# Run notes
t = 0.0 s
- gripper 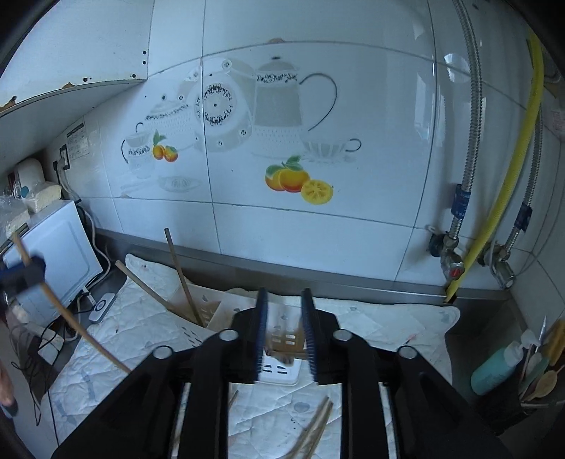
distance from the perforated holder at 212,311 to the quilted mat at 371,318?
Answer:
10.9 inches
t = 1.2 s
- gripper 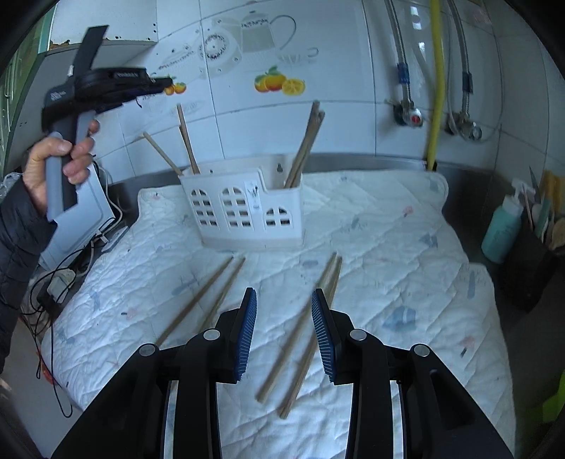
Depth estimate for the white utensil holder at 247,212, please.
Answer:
13.0 inches
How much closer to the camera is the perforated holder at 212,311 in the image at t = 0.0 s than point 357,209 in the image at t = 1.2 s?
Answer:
4.6 inches
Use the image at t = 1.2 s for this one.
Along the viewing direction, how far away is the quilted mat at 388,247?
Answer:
13.1 inches
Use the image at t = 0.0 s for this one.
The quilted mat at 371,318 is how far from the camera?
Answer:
14.0 inches
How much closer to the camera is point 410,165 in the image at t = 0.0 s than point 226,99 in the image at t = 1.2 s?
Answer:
5.3 inches
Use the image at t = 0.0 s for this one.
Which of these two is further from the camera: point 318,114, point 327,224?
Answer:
Point 327,224
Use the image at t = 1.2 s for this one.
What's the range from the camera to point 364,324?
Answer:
9.1 inches
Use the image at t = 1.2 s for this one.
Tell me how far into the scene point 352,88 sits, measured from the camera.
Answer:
12.7 inches
